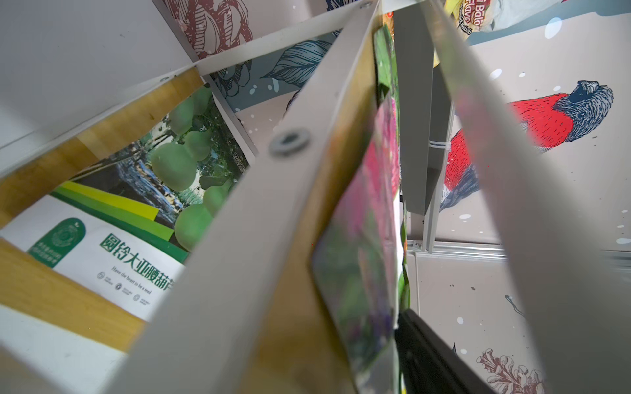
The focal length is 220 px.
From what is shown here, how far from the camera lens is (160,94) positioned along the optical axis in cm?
18.0

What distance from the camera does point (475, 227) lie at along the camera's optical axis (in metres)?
0.659

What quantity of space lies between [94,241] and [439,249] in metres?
0.835

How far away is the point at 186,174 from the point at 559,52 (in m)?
0.527

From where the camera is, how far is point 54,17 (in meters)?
0.241

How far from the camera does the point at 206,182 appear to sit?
0.220 meters

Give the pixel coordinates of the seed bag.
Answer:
(368, 210)

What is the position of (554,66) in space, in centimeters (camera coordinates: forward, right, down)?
(34.0, 37.5, -18.2)

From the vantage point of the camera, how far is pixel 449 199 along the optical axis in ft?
2.008

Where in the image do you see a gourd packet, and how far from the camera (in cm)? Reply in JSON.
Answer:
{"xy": [137, 210], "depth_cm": 16.3}

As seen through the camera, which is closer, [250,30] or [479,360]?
[250,30]

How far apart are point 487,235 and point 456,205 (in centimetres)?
16.1

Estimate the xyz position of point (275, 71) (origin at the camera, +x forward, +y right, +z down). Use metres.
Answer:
(0.450, -0.073, -0.231)

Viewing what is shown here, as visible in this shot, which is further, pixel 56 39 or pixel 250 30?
pixel 250 30

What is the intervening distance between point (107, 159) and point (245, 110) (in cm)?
41.0

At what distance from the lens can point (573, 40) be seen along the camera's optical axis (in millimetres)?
312

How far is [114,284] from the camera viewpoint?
150 millimetres

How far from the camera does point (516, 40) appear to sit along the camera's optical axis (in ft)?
1.077

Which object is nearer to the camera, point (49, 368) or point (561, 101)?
point (49, 368)
